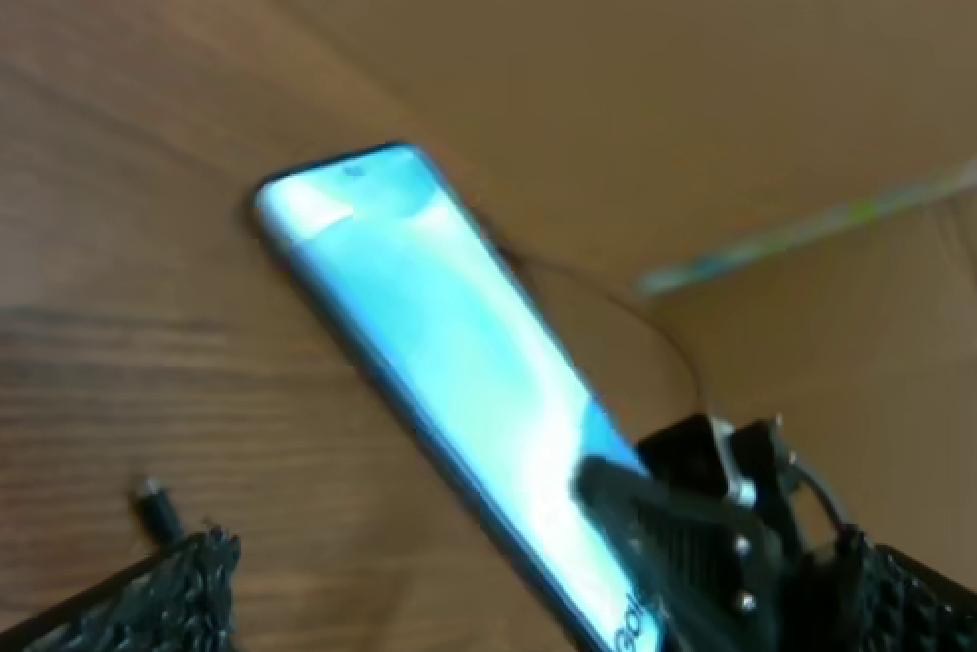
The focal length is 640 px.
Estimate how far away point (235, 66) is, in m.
0.389
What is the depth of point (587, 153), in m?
0.668
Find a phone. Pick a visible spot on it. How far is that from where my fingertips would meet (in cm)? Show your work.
Where the fingertips would meet: at (538, 570), depth ≈ 9.5 cm
Phone: at (370, 226), depth ≈ 16.2 cm
Ahead = object depth - fingertip depth = 16.2 - 9.5 = 6.7 cm
Right of the fingertips ≈ -4.3 cm
Down from the fingertips ≈ -6.3 cm
Straight-line distance = sqrt(ahead^2 + right^2 + down^2) = sqrt(6.7^2 + (-4.3)^2 + (-6.3)^2) = 10.2 cm
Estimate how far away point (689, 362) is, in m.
1.012
